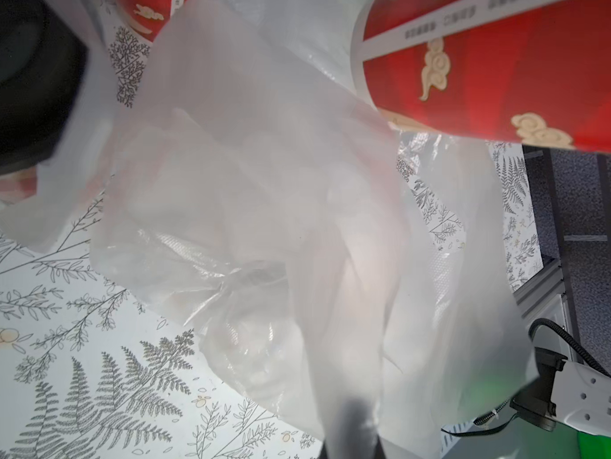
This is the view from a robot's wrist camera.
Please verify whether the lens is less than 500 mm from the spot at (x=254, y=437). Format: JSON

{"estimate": true}

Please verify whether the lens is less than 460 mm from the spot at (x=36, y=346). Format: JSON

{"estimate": true}

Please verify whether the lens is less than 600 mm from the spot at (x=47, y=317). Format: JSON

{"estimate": true}

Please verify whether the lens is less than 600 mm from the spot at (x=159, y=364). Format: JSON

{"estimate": true}

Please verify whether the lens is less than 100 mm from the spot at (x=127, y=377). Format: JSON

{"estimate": false}

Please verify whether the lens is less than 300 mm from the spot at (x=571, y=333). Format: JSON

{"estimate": false}

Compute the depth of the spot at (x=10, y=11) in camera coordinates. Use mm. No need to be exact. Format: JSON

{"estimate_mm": 99}

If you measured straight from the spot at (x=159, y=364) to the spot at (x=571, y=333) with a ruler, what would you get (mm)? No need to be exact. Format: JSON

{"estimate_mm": 781}

